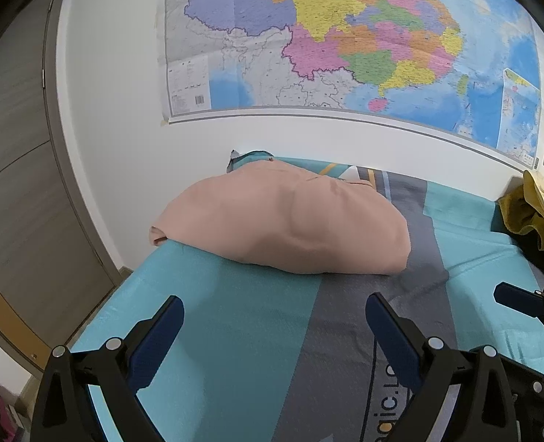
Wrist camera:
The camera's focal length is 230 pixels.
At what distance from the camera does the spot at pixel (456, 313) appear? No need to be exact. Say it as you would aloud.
sixteen centimetres
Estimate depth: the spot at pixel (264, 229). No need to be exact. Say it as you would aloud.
twenty-five centimetres
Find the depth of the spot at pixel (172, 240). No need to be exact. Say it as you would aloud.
twenty-nine centimetres
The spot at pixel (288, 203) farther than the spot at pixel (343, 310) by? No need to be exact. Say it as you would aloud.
six centimetres
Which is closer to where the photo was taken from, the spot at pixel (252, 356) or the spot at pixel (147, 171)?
the spot at pixel (252, 356)
